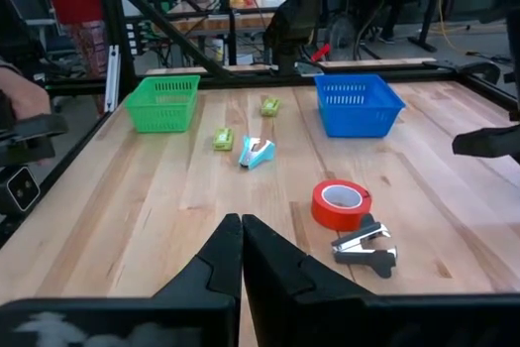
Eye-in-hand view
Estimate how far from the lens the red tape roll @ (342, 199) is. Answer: Approximately 35.6 centimetres.
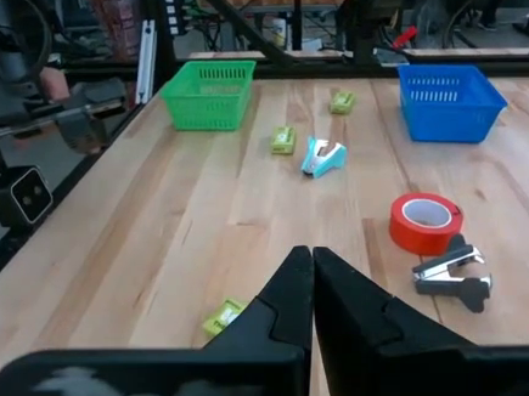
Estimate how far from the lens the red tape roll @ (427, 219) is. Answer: Approximately 35.5 centimetres.
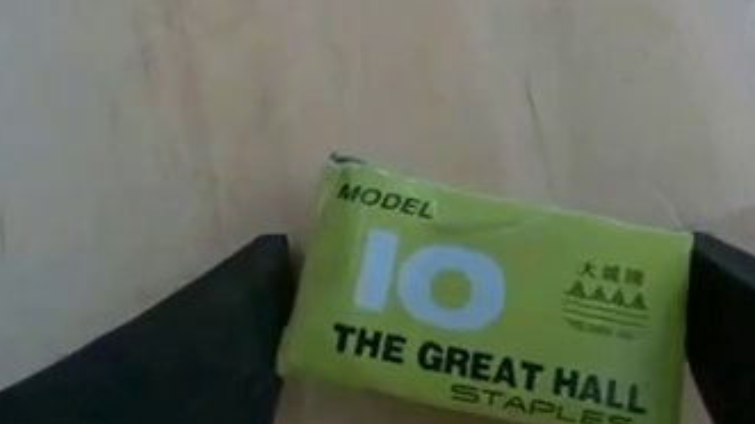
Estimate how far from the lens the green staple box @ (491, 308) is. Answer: Approximately 9.5 centimetres.
